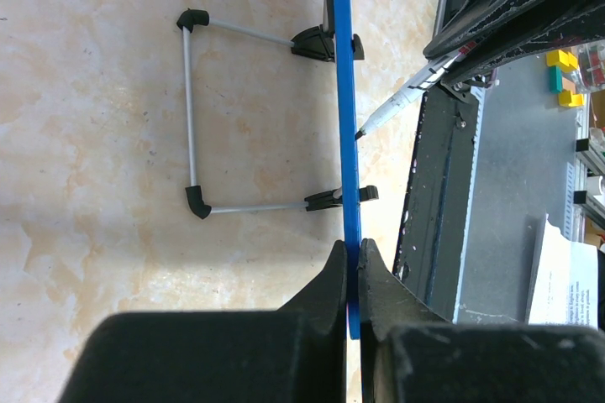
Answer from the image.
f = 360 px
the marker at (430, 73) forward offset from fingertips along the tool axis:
0.083m
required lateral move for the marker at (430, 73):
right
